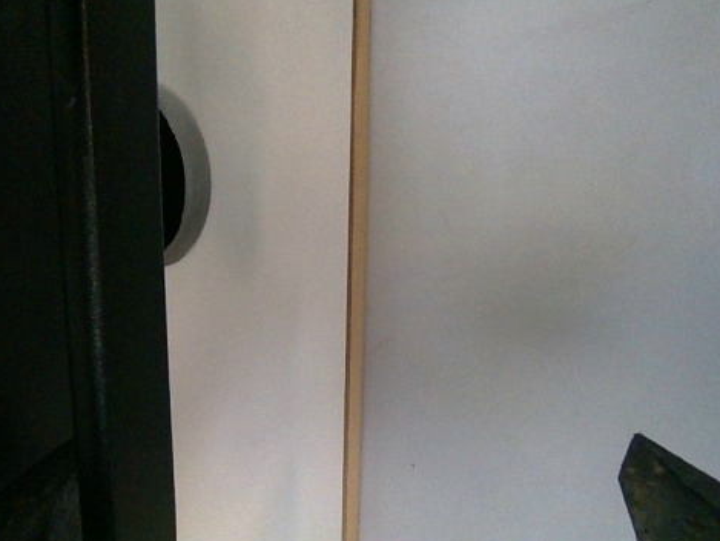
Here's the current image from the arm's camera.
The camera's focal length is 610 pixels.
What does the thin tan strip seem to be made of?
It seems to be made of wood or a wood-like board.
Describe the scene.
A pale, plain surface fills most of the view, with a thin tan strip running from top to bottom. A dark bar stands on the left, partly covering a rounded dark opening with a grey rim. A dark pointed piece, probably a gripper finger, pokes in at the lower right.
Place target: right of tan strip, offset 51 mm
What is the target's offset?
The target's offset is 51 mm.
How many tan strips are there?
Just one
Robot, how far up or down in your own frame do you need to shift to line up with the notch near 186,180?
Up: 29mm.
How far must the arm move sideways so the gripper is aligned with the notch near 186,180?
Left: 37mm.
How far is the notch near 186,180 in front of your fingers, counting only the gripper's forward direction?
Roughly 66mm.
